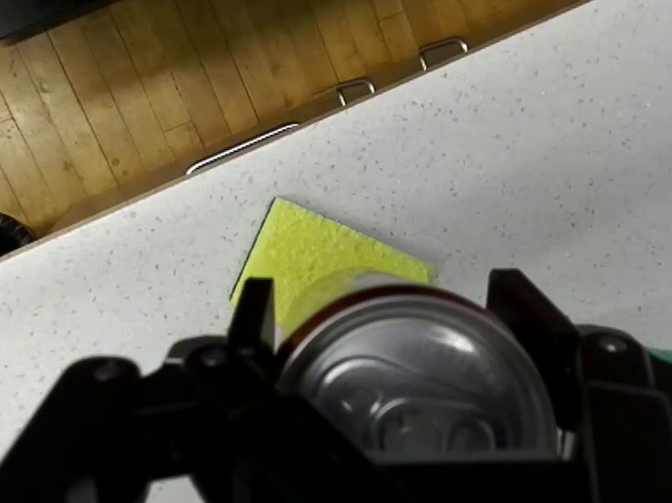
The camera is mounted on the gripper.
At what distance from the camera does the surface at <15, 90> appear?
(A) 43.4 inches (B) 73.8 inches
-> A
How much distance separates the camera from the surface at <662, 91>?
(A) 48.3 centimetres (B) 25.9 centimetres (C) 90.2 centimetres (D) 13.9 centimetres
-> A
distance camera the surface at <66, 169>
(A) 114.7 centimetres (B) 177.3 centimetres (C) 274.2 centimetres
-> A
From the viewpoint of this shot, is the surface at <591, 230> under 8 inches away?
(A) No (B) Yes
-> A
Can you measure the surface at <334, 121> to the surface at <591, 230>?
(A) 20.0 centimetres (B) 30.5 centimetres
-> A
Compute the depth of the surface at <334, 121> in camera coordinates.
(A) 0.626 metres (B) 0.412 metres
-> B
